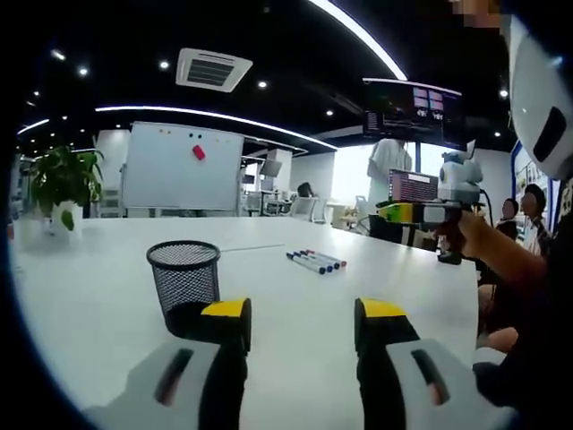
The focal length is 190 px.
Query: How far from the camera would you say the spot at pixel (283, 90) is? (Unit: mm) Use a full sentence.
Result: Relative to the camera, the spot at pixel (283, 90) sits at a depth of 2924 mm.
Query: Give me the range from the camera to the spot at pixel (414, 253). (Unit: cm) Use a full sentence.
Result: The spot at pixel (414, 253) is at a depth of 61.1 cm.
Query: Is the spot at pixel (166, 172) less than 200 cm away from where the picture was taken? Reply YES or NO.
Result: YES
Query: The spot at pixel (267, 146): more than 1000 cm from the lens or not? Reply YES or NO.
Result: NO
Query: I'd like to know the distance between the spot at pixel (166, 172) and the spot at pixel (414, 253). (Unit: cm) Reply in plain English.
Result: Straight-line distance, the spot at pixel (166, 172) to the spot at pixel (414, 253): 148.9 cm.
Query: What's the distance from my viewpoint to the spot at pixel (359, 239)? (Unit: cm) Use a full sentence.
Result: The spot at pixel (359, 239) appears at a camera distance of 79.9 cm.
